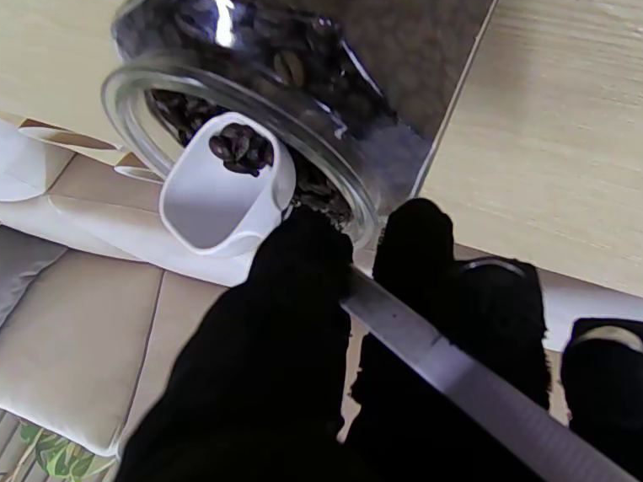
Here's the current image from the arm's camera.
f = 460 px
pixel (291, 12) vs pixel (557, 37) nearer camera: Pixel (291, 12)
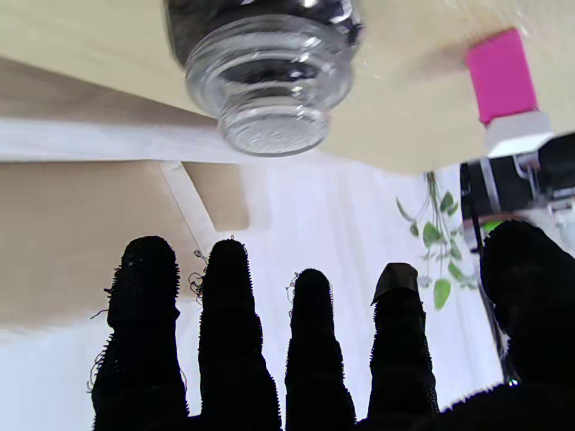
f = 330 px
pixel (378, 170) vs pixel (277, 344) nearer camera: Pixel (277, 344)
